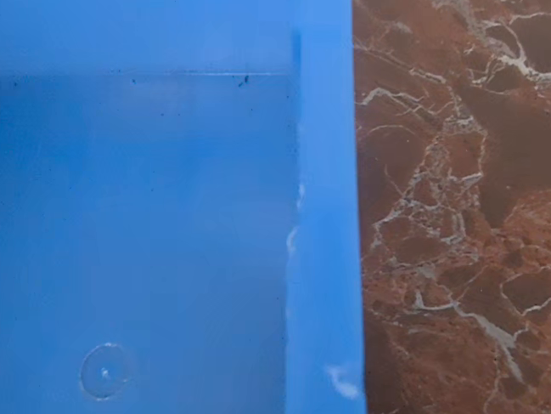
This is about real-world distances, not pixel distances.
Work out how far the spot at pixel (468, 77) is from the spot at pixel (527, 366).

Around 13 cm.

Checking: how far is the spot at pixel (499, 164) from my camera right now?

Around 26 cm.

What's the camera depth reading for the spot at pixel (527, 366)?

Around 22 cm.

